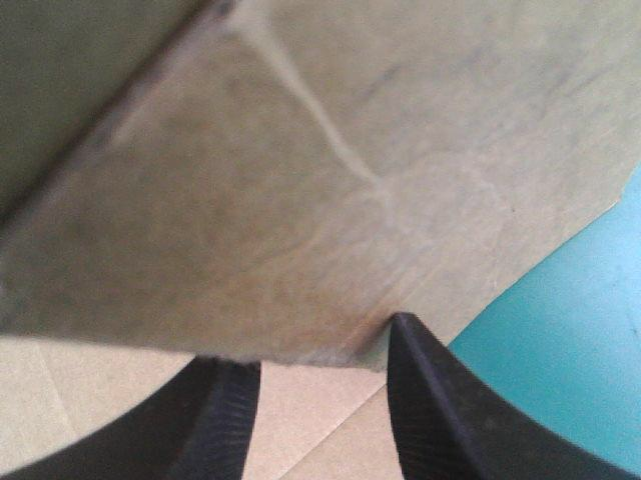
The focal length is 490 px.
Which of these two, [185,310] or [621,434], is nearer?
[185,310]

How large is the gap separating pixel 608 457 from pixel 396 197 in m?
0.152

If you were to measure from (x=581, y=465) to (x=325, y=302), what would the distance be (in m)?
0.047

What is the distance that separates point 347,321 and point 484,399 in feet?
0.112

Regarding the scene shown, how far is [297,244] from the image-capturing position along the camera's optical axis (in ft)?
0.248

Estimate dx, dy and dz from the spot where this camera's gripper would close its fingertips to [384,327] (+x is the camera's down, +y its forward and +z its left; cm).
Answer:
(-0.4, 0.2, -1.5)

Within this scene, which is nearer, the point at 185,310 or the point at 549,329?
the point at 185,310

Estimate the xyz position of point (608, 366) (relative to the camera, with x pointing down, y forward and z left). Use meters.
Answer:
(0.053, 0.177, -0.102)

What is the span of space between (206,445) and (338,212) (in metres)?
0.038

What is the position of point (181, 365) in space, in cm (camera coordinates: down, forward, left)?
(7.9, 26.4, 7.3)

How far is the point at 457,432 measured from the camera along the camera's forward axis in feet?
0.234

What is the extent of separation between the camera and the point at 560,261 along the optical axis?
0.190 m

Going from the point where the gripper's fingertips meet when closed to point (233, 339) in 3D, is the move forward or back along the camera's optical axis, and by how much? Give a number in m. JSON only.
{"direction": "back", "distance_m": 0.038}

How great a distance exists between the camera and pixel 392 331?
0.372ft

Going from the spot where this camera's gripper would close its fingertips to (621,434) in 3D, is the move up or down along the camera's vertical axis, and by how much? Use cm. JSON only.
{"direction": "down", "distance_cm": 4.3}

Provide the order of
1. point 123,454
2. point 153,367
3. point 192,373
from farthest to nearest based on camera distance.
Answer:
point 153,367 > point 192,373 > point 123,454

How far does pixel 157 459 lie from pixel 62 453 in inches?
0.50

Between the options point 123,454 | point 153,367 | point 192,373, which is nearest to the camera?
point 123,454

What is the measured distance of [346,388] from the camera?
21.8 centimetres

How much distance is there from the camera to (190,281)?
0.219ft

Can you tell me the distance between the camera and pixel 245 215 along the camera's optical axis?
64 mm

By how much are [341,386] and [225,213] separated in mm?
176

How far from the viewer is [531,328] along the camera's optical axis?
7.49 inches

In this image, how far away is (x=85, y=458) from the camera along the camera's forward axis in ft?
0.203

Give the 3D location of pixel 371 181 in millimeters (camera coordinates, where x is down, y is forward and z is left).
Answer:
(-5, 76, -8)

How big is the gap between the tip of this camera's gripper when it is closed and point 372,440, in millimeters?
106

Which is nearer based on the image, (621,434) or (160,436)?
(160,436)
